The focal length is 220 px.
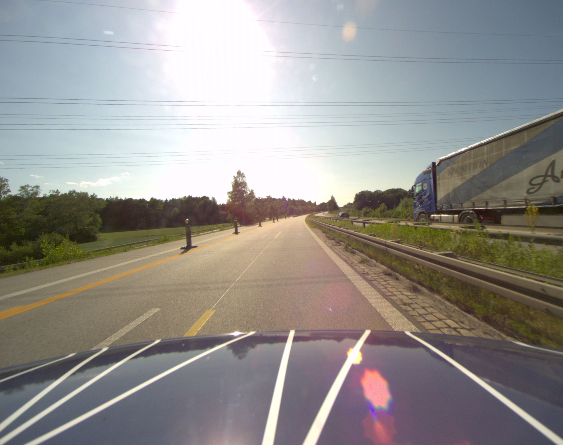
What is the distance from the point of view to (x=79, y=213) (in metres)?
75.5

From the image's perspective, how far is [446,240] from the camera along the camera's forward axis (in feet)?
17.9

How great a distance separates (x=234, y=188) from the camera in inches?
1956

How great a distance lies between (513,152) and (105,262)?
16.2 meters

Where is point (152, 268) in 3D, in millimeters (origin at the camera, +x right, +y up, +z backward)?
(-4416, -1560, -7962)

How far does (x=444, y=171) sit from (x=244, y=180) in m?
42.5

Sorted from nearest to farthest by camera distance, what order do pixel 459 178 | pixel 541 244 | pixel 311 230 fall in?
1. pixel 541 244
2. pixel 459 178
3. pixel 311 230

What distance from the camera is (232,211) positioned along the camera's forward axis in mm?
48757

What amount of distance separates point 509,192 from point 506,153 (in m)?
1.46

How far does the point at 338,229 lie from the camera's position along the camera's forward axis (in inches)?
545

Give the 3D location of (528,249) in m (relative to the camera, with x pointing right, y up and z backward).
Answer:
(4.27, -0.46, -3.65)

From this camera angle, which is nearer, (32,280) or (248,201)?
(32,280)

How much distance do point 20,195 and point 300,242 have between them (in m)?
108

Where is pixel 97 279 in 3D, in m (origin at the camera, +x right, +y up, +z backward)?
(-5.23, -1.63, -6.70)

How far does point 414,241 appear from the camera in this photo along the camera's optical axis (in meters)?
5.98

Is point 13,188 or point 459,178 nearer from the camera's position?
point 459,178

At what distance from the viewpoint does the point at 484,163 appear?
877 centimetres

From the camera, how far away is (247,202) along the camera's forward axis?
48.7 m

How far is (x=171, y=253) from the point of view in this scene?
1090cm

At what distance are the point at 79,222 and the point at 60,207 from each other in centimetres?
1023

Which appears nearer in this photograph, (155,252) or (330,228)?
(155,252)

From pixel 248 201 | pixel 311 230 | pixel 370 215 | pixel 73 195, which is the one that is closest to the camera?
pixel 311 230

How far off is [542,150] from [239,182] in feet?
150
